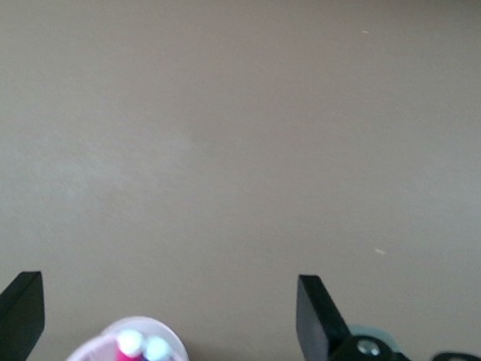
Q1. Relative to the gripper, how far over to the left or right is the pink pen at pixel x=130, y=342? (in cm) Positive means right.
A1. -3.1

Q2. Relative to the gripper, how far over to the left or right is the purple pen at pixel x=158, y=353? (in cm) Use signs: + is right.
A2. -1.5

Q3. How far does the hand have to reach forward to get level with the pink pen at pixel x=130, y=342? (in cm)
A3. 7.6

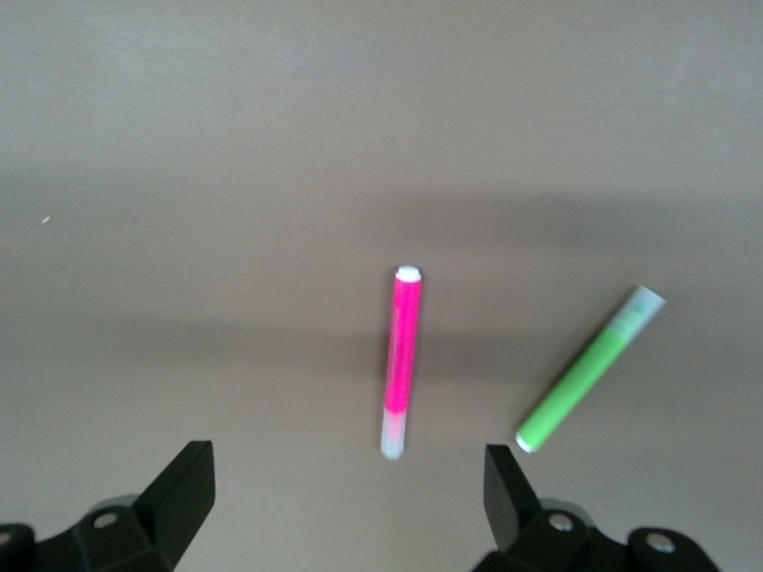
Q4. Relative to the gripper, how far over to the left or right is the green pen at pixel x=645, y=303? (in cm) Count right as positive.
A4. 17.0

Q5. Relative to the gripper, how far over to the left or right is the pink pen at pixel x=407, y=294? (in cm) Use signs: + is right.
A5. 2.5

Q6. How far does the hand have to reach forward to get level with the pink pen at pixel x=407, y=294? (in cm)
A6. 11.2

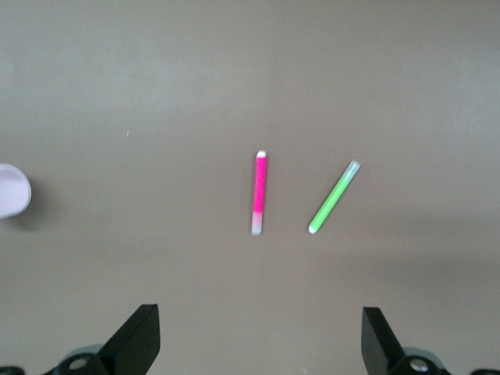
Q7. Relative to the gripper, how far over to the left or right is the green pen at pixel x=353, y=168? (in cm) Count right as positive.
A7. 11.8

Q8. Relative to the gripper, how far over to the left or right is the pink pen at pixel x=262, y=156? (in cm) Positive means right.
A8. -2.5

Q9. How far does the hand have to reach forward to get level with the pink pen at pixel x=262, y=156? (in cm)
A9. 38.6

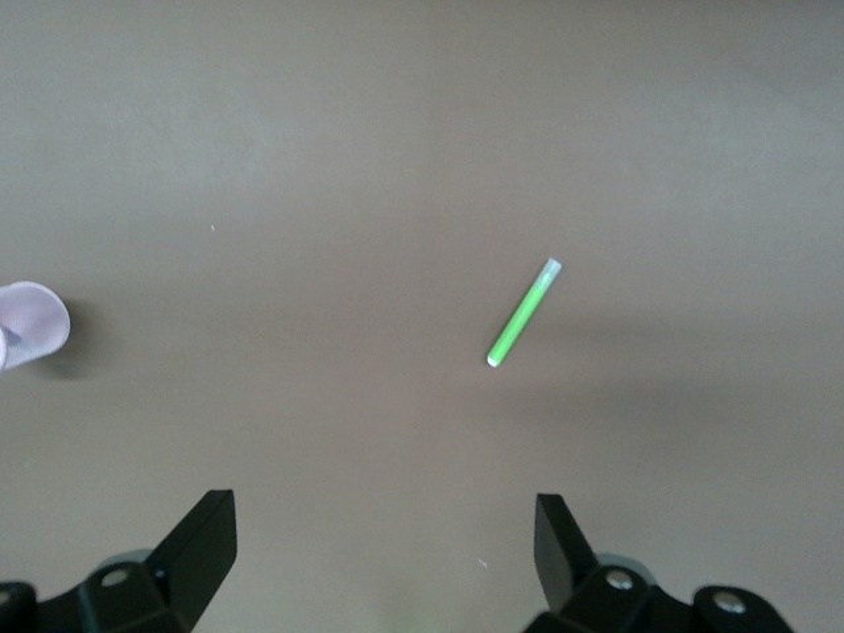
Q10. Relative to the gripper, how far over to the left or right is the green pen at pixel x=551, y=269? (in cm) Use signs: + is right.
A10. 14.9

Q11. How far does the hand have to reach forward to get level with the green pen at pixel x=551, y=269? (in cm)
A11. 38.9

